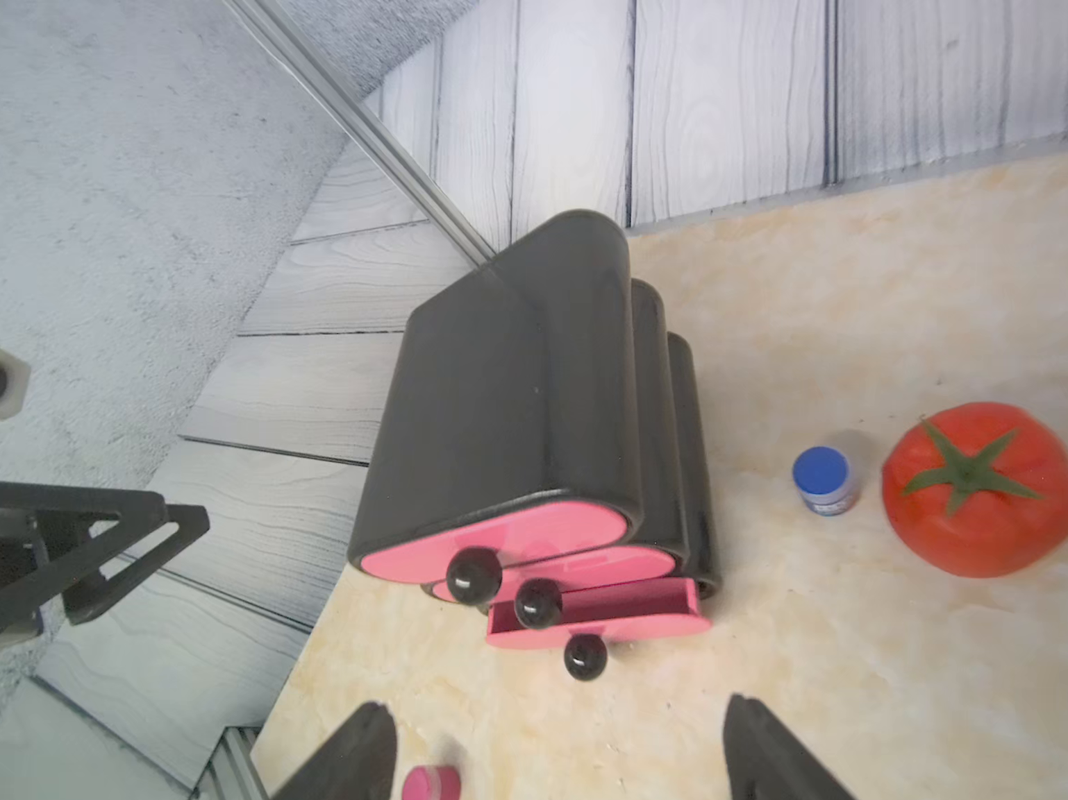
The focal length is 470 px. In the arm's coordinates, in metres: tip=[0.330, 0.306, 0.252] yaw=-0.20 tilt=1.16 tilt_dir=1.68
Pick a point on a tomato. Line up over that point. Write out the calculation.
Tomato: pixel (982, 489)
Spot straight below the gripper: (809, 756)
Offset right in the image ≈ 0.111 m
Offset up in the image ≈ 0.093 m
Image right, in the arm's axes = (cos(yaw), sin(yaw)) = (cos(-0.20), sin(-0.20)) = (0.980, -0.199)
Image up, in the arm's axes = (-sin(yaw), cos(yaw)) = (0.199, 0.980)
Move = offset right × image right + offset up × image up = 0.111 × (0.980, -0.199) + 0.093 × (0.199, 0.980) = (0.127, 0.069) m
Target = tip + move = (0.330, 0.306) + (0.127, 0.069) = (0.457, 0.375) m
Distance to move = √(0.127² + 0.069²) = 0.145 m
Lined up before the move (within 0.02 m)? 0.145 ≥ 0.02, so no
